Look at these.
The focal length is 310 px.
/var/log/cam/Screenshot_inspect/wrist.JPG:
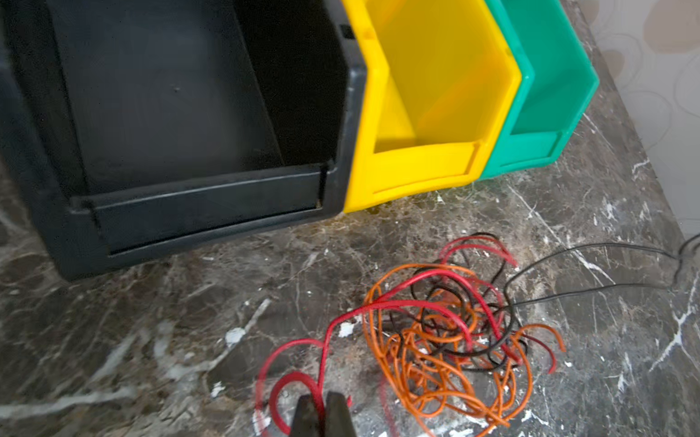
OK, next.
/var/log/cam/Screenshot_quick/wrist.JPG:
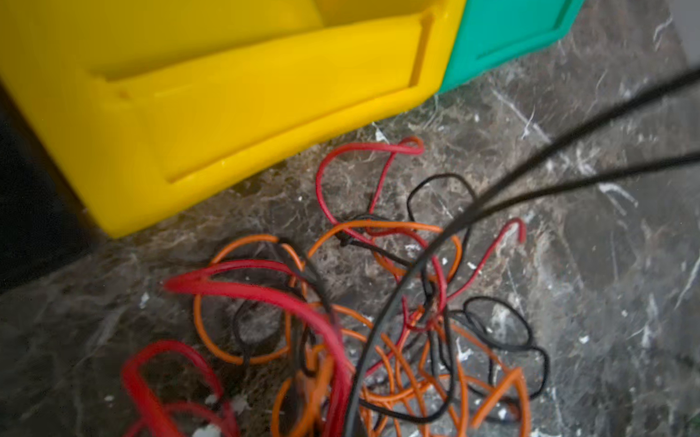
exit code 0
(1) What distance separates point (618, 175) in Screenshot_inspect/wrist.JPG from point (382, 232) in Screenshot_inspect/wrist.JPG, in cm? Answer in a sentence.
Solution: The vector from point (618, 175) in Screenshot_inspect/wrist.JPG to point (382, 232) in Screenshot_inspect/wrist.JPG has a length of 42.2cm.
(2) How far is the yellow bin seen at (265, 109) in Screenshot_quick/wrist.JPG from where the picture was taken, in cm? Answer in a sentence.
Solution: The distance from the camera to the yellow bin seen at (265, 109) in Screenshot_quick/wrist.JPG is 7.7cm.
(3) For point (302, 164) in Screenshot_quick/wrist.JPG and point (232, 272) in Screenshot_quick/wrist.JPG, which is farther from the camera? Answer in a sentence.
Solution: Of point (302, 164) in Screenshot_quick/wrist.JPG and point (232, 272) in Screenshot_quick/wrist.JPG, the one with the larger depth is point (302, 164) in Screenshot_quick/wrist.JPG.
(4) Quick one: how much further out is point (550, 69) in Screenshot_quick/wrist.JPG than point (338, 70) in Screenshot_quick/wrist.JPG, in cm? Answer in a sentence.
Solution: The depth offset of point (550, 69) in Screenshot_quick/wrist.JPG relative to point (338, 70) in Screenshot_quick/wrist.JPG is 15.5cm.
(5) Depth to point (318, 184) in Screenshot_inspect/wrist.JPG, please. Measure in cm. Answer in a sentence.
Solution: In camera coordinates, point (318, 184) in Screenshot_inspect/wrist.JPG has a depth of 14.7cm.
